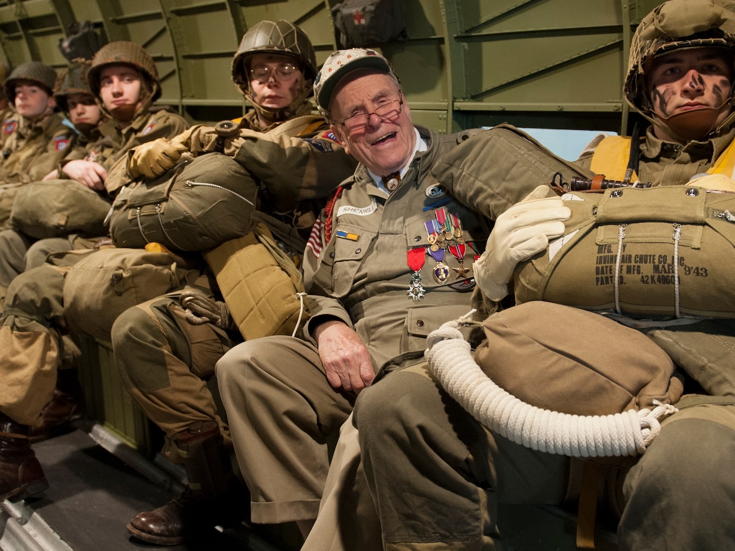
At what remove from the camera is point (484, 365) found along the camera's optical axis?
5.21 ft

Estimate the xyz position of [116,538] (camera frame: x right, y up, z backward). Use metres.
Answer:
(-0.87, -0.91, -2.64)

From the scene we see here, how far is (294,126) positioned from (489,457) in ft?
5.80

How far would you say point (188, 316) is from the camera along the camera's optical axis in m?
2.63

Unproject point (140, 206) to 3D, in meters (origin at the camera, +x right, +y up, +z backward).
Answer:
(-0.87, 0.26, -2.96)

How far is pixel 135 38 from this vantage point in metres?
6.24

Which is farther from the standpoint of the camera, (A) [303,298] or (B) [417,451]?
(A) [303,298]

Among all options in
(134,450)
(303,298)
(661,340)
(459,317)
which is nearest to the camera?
(661,340)

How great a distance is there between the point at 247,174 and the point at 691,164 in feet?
4.87

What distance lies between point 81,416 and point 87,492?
82 cm

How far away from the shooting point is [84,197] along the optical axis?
369cm

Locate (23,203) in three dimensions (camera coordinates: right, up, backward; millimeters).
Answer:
(-1670, 351, -3704)

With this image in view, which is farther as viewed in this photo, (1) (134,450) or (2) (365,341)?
(1) (134,450)

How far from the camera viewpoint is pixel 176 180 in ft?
9.43

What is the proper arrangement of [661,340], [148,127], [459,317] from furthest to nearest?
[148,127] → [459,317] → [661,340]

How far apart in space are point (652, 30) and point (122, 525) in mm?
2348

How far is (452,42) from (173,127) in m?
1.45

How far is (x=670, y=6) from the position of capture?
7.25 ft

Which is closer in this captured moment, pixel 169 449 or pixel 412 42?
pixel 169 449

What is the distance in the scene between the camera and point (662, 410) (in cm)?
146

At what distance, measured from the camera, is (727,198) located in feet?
5.12

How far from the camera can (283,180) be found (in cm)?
284

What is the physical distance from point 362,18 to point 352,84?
1666 millimetres
